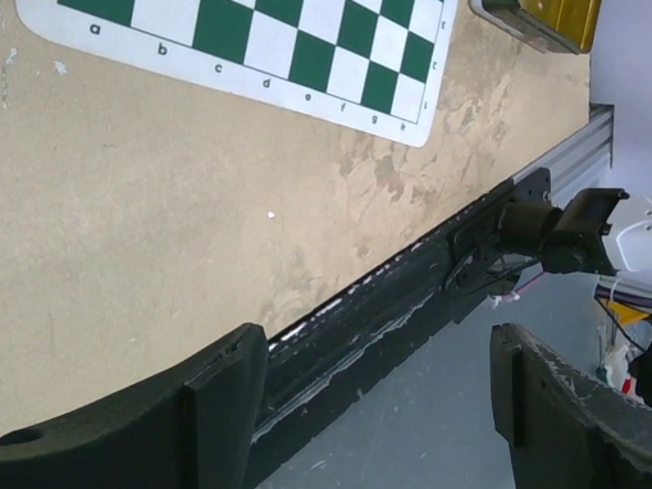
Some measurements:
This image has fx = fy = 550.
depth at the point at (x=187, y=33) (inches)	14.0
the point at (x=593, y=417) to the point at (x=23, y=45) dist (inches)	12.7
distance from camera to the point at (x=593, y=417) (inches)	3.1
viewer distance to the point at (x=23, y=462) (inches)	2.4
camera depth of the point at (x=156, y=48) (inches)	13.6
